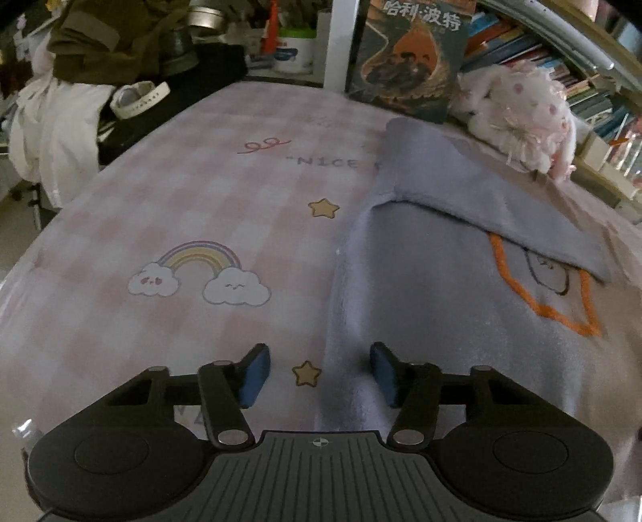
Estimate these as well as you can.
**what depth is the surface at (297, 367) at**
About 163 millimeters from the camera.

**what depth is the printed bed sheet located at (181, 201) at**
About 238 millimeters from the camera.

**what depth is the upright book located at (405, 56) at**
About 357 millimeters from the camera.

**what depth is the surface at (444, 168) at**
About 294 millimeters from the camera.

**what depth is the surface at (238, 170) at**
About 272 millimeters from the camera.

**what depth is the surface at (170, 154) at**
About 285 millimeters from the camera.

